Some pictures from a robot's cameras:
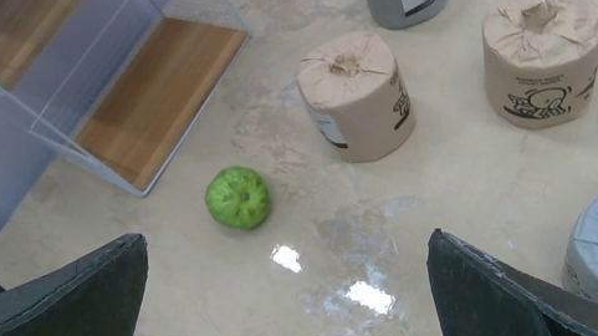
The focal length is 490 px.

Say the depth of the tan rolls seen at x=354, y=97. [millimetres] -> 494
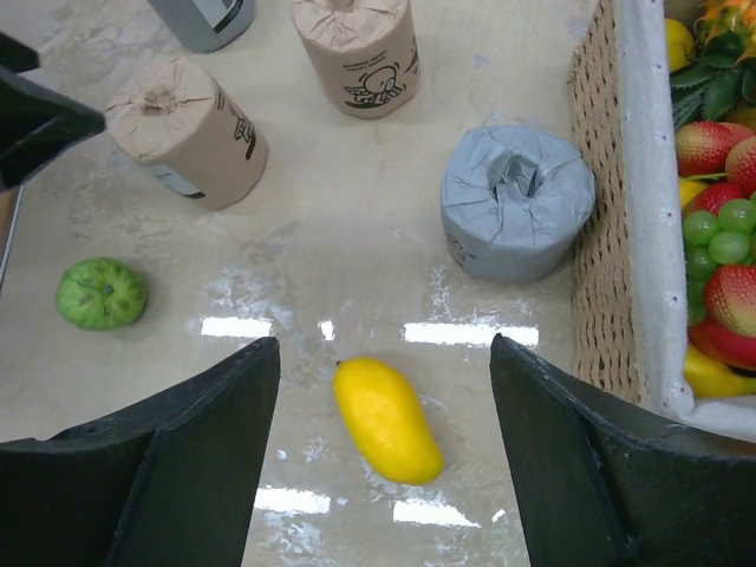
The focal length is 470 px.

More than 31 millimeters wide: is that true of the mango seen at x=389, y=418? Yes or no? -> yes
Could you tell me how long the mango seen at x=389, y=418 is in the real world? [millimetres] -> 115
